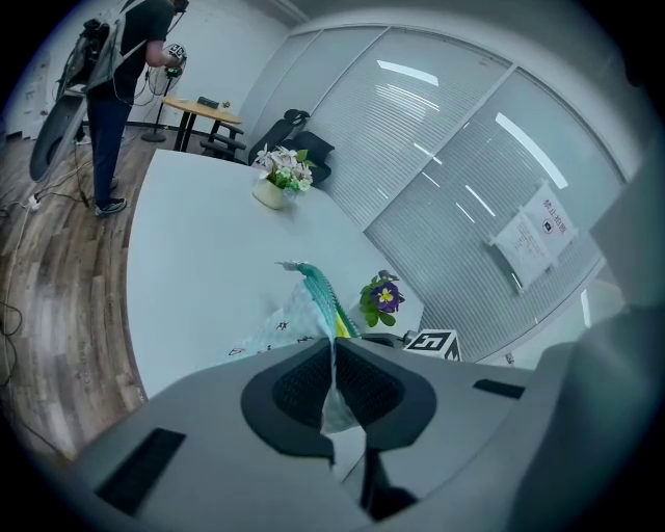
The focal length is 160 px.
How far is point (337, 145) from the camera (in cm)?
99.8
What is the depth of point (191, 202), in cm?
30.8
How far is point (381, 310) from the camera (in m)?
0.307
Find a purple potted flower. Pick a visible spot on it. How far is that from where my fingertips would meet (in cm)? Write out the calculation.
Where the fingertips would meet: pixel (341, 335), depth ≈ 11.0 cm
Purple potted flower: pixel (381, 298), depth ≈ 31.5 cm
Forward = object depth - fingertip depth = 31.5 - 11.0 = 20.5 cm
Right of the fingertips ≈ 9.8 cm
Down from the fingertips ≈ 2.0 cm
Distance = √(forward² + right² + down²) = √(20.5² + 9.8² + 2.0²) = 22.8 cm
